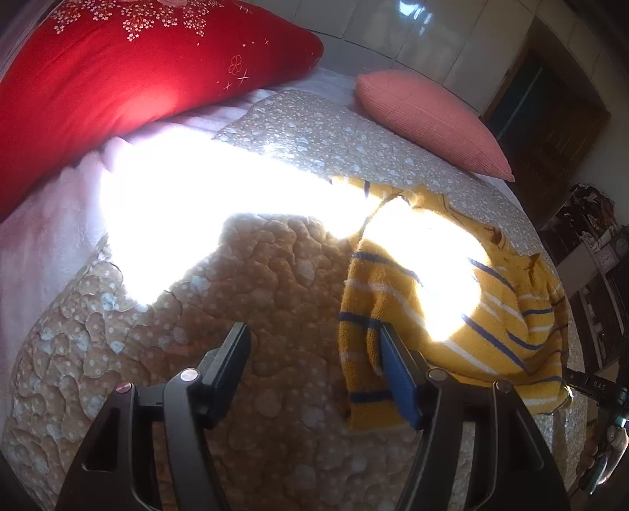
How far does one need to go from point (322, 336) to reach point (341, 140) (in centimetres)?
29.2

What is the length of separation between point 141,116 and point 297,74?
0.50 meters

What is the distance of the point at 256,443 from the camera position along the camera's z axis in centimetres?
9.2

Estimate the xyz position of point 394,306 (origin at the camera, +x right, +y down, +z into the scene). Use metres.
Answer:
(0.048, 0.026, 0.135)

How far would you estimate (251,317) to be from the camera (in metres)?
0.14

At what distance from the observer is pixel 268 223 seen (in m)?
0.18

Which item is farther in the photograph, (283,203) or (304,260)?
(283,203)

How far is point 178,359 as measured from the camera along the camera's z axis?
0.341ft

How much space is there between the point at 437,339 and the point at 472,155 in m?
0.48

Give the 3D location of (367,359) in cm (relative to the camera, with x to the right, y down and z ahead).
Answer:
(3.0, 5.3, 12.3)

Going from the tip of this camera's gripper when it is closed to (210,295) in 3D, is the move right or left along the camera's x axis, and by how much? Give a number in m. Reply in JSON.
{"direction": "left", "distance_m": 0.061}

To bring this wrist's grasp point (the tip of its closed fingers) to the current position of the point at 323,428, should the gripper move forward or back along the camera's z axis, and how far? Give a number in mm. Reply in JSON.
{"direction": "back", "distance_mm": 23}

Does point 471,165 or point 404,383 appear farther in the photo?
point 471,165

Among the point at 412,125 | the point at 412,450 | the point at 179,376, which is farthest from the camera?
the point at 412,125

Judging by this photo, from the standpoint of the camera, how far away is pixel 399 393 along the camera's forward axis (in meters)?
0.08

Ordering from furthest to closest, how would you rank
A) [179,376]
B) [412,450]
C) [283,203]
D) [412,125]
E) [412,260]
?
1. [412,125]
2. [283,203]
3. [412,260]
4. [412,450]
5. [179,376]

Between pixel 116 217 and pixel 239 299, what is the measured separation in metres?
0.12

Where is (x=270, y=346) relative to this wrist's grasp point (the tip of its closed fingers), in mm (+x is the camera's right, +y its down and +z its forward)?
(-24, 12, -3)

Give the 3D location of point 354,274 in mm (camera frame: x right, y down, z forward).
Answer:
(25, 7, 144)

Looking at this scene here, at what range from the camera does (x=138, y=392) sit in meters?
0.06

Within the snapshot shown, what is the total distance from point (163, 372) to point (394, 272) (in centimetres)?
14.6

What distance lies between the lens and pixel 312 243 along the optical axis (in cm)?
18.5

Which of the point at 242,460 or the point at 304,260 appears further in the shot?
the point at 304,260

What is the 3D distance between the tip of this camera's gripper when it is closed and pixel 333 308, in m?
0.03

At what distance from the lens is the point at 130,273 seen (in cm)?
12.0

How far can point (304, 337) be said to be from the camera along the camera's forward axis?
138 millimetres

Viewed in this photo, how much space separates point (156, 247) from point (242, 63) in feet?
1.00
